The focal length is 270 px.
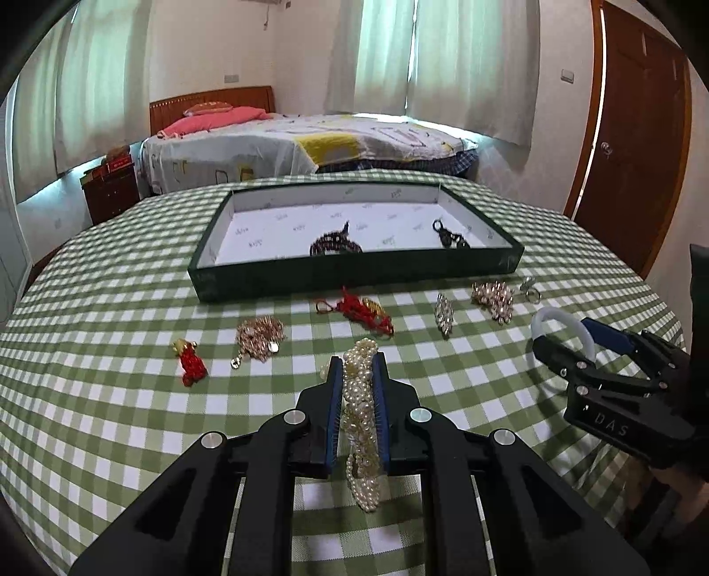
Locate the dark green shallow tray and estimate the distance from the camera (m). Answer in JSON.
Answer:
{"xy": [355, 270], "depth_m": 0.226}

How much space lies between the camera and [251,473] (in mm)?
51

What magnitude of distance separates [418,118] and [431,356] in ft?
6.40

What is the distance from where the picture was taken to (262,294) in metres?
0.22

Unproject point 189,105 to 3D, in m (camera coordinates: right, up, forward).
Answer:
(-1.521, 1.724, 1.642)

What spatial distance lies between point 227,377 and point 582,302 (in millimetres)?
374

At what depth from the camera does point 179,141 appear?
1020 mm

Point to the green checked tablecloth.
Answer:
(111, 399)

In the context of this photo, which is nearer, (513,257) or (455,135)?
(513,257)

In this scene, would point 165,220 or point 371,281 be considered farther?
point 165,220

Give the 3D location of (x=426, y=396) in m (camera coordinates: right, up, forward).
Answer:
(0.043, -0.063, 0.159)

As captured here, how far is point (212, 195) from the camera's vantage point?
1.410 feet

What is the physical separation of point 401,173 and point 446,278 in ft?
1.53

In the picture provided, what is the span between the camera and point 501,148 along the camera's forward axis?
1422 mm

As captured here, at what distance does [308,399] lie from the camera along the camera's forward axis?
0.09 meters

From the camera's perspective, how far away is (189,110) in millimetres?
1572

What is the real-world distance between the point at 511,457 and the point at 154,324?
0.831 feet

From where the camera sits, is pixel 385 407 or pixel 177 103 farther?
pixel 177 103

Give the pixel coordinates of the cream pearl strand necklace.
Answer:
[361,421]

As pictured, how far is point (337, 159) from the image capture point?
2.274 feet
